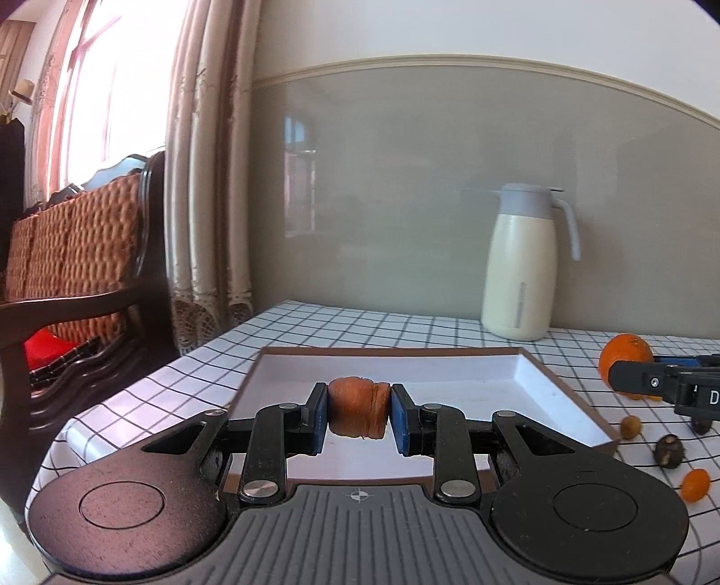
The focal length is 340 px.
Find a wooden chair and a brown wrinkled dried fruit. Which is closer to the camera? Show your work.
Wooden chair: at (81, 279), depth: about 76.9 cm
Brown wrinkled dried fruit: at (359, 412), depth: about 12.9 cm
Comparison: 12.9 < 76.9
Closer to the camera: brown wrinkled dried fruit
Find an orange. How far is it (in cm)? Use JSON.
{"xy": [625, 347], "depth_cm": 16.9}
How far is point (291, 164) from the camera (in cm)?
71.6
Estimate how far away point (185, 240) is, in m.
0.665
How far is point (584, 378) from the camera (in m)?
0.409
